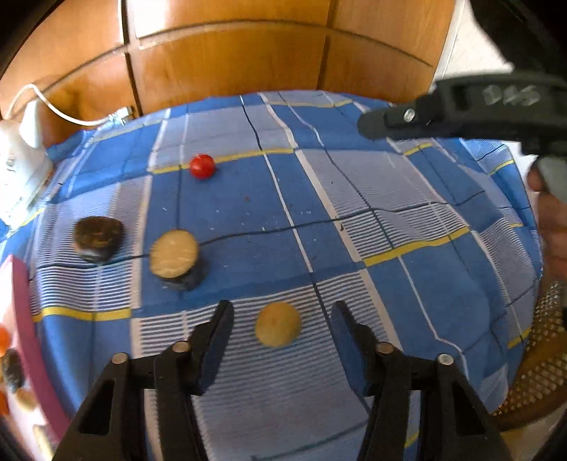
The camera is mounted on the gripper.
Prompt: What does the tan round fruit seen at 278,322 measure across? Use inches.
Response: 1.0 in

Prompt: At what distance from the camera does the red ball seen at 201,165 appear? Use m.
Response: 0.191 m

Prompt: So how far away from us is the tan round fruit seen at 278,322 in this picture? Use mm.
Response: 115 mm

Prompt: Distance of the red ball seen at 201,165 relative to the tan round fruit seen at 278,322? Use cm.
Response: 16.1 cm

